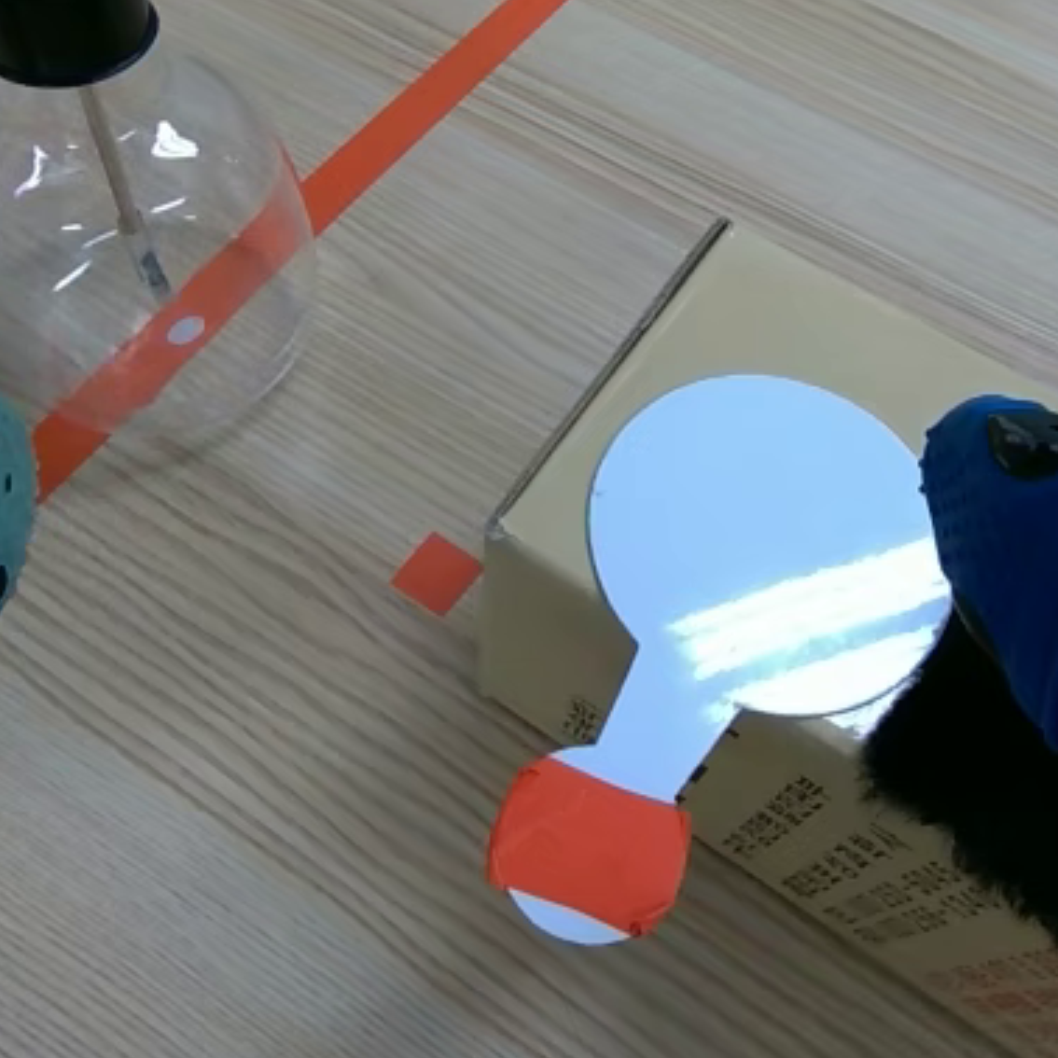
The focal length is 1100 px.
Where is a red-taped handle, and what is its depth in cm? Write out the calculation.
Position in the image: (591, 843)
Opposite edges: (499, 814), (680, 880)
Apparent size = √((680 - 499)² + (880 - 814)²) = 193 px
Real size ≈ 3.1 cm
Distance from the camera = focal length · real size / apparent size = 1100 · 3.1 / 193 = 17.7 cm
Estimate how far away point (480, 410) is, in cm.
34.1
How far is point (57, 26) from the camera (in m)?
0.231
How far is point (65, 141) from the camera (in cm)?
25.3
